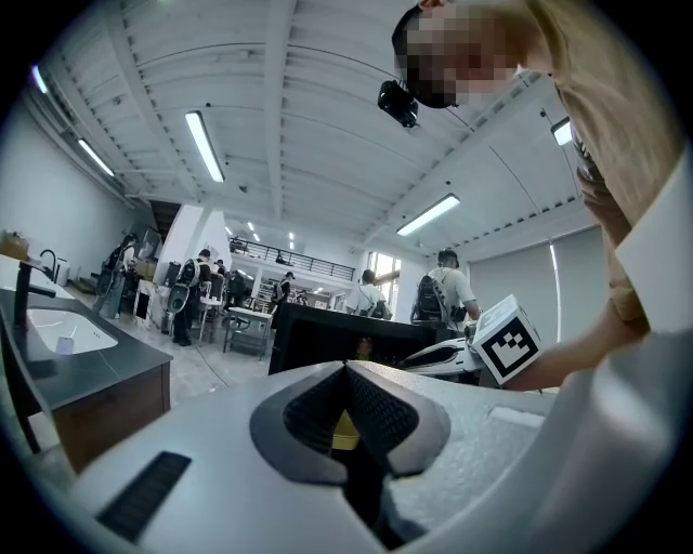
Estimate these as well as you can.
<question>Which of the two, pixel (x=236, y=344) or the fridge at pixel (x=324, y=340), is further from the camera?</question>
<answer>Pixel (x=236, y=344)</answer>
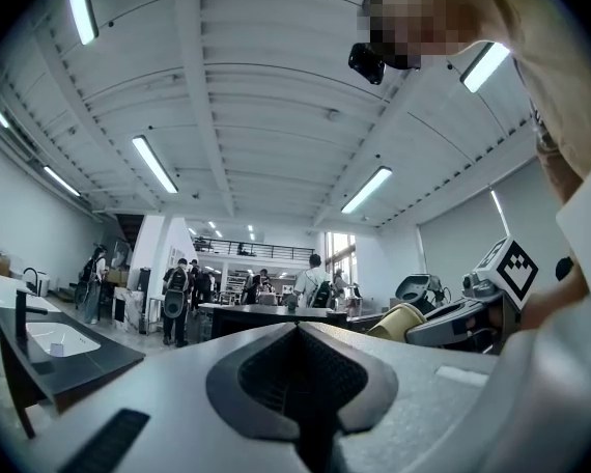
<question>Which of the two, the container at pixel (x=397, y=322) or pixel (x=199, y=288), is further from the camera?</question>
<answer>Pixel (x=199, y=288)</answer>
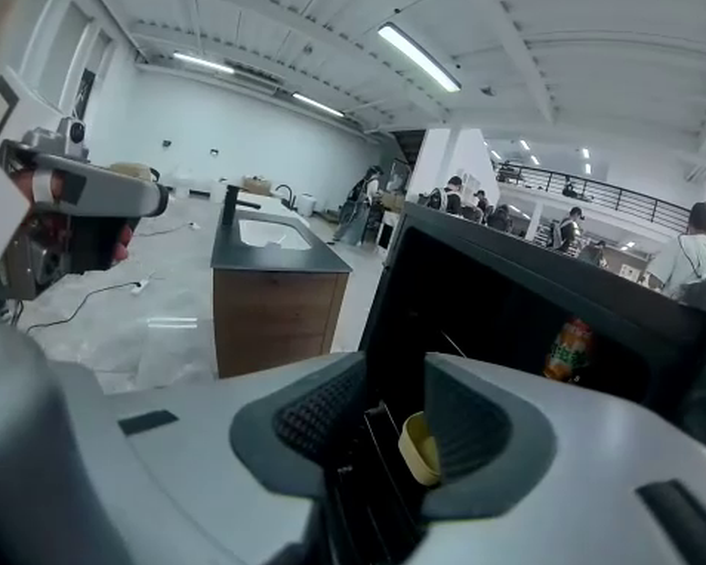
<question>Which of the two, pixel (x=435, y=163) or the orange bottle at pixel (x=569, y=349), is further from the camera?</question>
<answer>Pixel (x=435, y=163)</answer>
